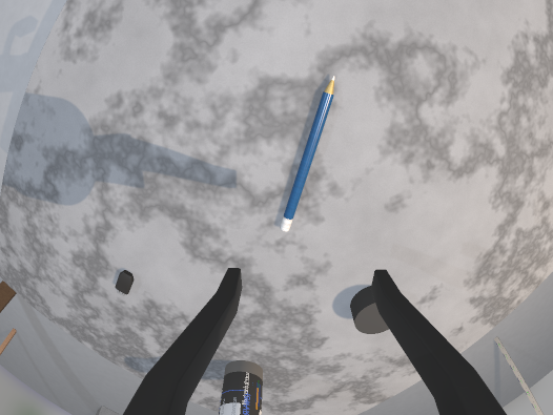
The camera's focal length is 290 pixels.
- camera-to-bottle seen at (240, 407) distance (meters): 0.234
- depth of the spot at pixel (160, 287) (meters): 0.241
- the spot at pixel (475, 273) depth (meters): 0.234
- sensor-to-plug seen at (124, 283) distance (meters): 0.232
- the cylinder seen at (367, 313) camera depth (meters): 0.223
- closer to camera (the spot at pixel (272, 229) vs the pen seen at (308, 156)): pen seen at (308, 156)
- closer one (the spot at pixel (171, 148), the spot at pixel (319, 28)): spot at pixel (319, 28)
